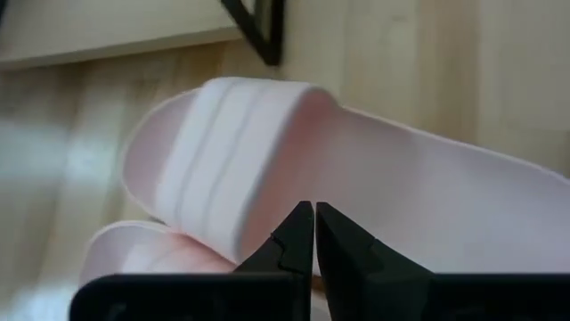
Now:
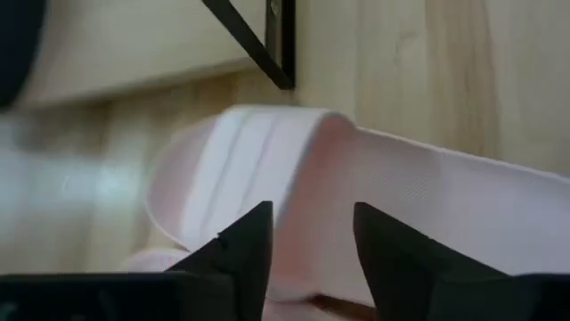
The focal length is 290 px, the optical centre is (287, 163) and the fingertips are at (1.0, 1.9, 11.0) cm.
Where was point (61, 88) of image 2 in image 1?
[32, 48]
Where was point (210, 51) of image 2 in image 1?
[196, 19]
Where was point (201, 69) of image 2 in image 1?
[185, 38]
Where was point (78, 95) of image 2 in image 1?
[51, 58]
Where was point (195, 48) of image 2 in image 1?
[179, 14]
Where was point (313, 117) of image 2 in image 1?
[295, 91]
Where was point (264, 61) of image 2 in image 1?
[251, 33]
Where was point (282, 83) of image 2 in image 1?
[269, 57]
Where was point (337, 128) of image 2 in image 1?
[320, 104]
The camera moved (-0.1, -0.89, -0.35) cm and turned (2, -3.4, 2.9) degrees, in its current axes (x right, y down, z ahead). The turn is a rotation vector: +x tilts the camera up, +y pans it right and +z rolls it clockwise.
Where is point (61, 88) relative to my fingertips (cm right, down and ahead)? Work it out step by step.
Same point in image 1: (32, 48)
Lens distortion: small, but the parallax is too slight for a reliable depth
Depth ≈ 23.8 cm
Right of the camera ≈ -18.9 cm
Down from the camera ≈ -6.2 cm
From the fingertips = (right, down, depth) − fingertips = (-18.9, -6.2, 23.8) − (1.0, 1.9, 11.0) = (-19.9, -8.1, 12.8) cm
Between the fingers? no
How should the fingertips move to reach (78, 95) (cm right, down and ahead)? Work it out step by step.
Same point in image 1: (51, 58)
Lens distortion: small, but the parallax is too slight for a reliable depth
Depth ≈ 23.4 cm
Right of the camera ≈ -17.1 cm
Down from the camera ≈ -5.5 cm
From the fingertips = (right, down, depth) − fingertips = (-17.1, -5.5, 23.4) − (1.0, 1.9, 11.0) = (-18.1, -7.4, 12.4) cm
Between the fingers? no
